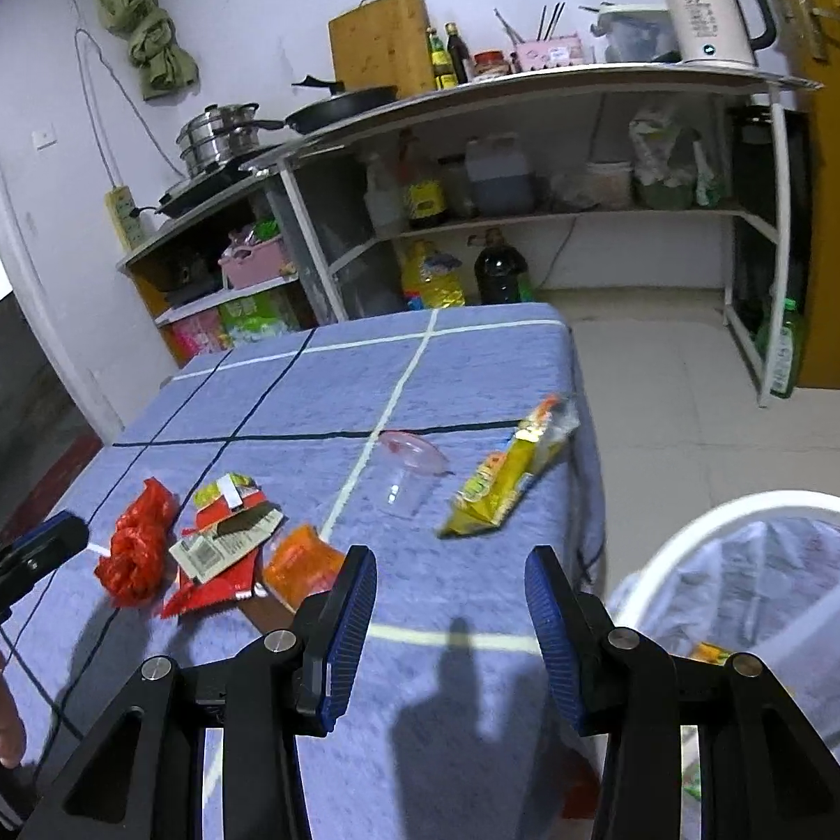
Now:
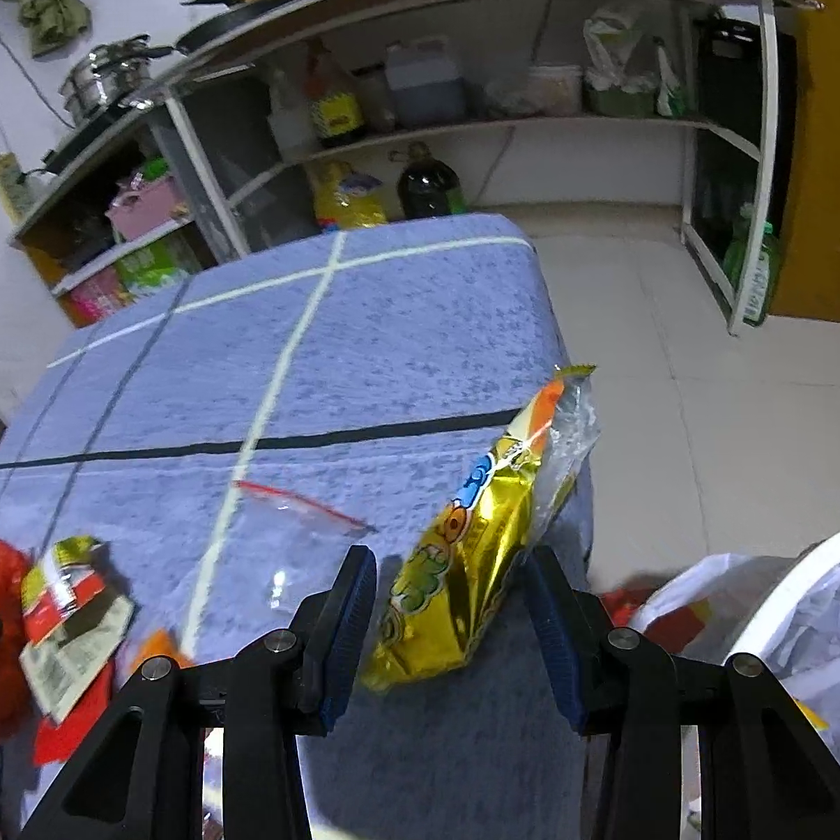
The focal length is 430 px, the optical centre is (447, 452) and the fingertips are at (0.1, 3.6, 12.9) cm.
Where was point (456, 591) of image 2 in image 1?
[493, 487]
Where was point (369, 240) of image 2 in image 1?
[454, 316]
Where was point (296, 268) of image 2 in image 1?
[402, 331]
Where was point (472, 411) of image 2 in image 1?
[513, 418]
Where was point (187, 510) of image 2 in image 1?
[327, 466]
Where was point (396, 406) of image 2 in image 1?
[470, 415]
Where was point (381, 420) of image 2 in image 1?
[460, 422]
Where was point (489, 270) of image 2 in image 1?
[533, 341]
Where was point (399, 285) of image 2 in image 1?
[474, 348]
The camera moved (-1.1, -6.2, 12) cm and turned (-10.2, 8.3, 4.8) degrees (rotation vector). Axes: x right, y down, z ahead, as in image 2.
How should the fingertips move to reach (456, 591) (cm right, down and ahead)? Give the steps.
Match in image 1: (493, 487)
Lens distortion: small
Corrected for the turn = (493, 487) rotated by (10.2, -8.3, -4.8) degrees = (430, 409)
Shift in y = 409 − 591 = -182 px
Pixels from centre = 409 − 452 = -43 px
Depth = (focal length × move down − pixels from centre × move ahead) ÷ shift = (430 × (-6.2) − (-43) × 12) ÷ (-182) = (-2666 − (-516)) ÷ (-182) = -2150 ÷ (-182) = 11.8 cm
Right of the camera ≈ 0.2 cm
Down from the camera ≈ 4.0 cm
From the fingertips = (right, down, depth) − fingertips = (0.2, 4.0, 11.8) − (0.1, 3.6, 12.9) = (0.1, 0.4, -1.1) cm
Is that point where the fingertips would close? yes
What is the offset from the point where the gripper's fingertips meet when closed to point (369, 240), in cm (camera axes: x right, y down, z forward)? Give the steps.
Match in image 1: (454, 316)
Lens distortion: too large to triangulate
Depth ≈ 28.9 cm
Right of the camera ≈ -5.8 cm
Down from the camera ≈ -15.8 cm
From the fingertips = (right, down, depth) − fingertips = (-5.8, -15.8, 28.9) − (0.1, 3.6, 12.9) = (-5.9, -19.4, 16.0) cm
Is that point where the fingertips would close? no
